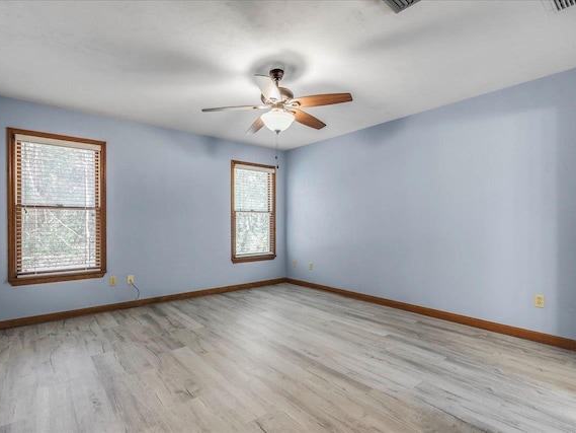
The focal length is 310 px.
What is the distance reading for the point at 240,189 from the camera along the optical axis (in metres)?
5.34

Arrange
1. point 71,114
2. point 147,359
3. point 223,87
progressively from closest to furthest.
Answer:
point 147,359
point 223,87
point 71,114

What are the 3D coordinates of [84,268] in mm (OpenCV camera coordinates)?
(-2522, 639, 3768)

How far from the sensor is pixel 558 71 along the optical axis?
2.97m

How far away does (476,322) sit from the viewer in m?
3.47

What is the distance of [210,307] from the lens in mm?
4119

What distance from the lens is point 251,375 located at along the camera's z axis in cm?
233

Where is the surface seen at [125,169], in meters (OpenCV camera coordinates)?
(-2.18, -0.62, 4.07)

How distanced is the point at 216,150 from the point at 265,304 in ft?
8.27

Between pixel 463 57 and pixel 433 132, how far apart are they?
1.29 m

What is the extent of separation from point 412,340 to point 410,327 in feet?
1.36

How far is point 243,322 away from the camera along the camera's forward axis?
3.52 m

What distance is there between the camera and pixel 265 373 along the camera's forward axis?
2.36 metres

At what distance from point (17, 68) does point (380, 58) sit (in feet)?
10.3

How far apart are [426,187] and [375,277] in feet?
4.66

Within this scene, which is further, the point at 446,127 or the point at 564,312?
the point at 446,127

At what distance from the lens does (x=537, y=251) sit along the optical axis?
310 centimetres

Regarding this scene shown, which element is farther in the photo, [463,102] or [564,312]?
[463,102]

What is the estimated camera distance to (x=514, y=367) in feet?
8.29

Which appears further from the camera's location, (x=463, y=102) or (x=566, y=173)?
(x=463, y=102)

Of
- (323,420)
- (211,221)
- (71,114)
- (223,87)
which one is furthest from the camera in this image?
(211,221)

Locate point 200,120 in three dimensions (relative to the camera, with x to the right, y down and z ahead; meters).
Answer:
(-1.16, -1.28, 4.10)

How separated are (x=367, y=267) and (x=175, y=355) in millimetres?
2903
